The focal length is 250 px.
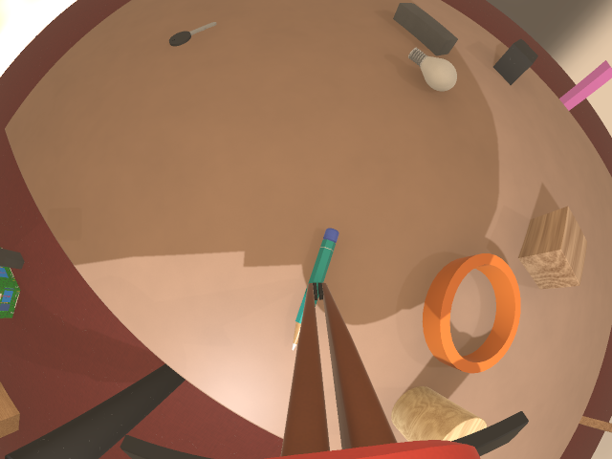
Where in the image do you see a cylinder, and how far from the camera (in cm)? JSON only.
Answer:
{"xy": [432, 417], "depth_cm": 11.2}

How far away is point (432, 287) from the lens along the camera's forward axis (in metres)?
0.170

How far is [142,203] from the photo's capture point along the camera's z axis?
168mm

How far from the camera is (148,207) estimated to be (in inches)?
6.61

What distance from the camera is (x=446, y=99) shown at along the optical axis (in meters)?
0.221

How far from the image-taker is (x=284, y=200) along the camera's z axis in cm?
17.9

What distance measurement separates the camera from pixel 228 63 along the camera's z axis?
8.07 inches

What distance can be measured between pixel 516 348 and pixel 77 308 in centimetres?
133.6

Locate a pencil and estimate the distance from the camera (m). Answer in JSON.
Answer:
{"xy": [317, 273], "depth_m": 0.161}

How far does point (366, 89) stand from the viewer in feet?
0.691

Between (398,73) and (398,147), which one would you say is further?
(398,73)

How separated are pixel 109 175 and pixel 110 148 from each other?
0.029m

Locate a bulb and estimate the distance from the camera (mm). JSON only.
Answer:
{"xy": [435, 70], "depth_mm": 194}

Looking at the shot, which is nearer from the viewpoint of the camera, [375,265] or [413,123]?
[375,265]

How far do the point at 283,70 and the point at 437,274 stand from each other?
0.226 m

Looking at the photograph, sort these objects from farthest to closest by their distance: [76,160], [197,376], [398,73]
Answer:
[398,73] > [76,160] > [197,376]

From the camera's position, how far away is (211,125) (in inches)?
7.38

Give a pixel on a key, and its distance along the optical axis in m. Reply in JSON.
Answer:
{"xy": [186, 35], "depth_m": 0.209}

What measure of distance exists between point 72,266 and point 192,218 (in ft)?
3.732

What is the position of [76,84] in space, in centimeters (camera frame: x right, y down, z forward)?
(-29.7, -18.7, 19.0)

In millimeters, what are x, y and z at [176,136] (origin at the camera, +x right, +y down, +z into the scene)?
(-108, -78, 183)

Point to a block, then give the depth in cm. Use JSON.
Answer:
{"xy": [425, 29], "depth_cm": 22.5}

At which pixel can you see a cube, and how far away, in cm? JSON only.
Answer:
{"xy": [555, 250], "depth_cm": 14.2}
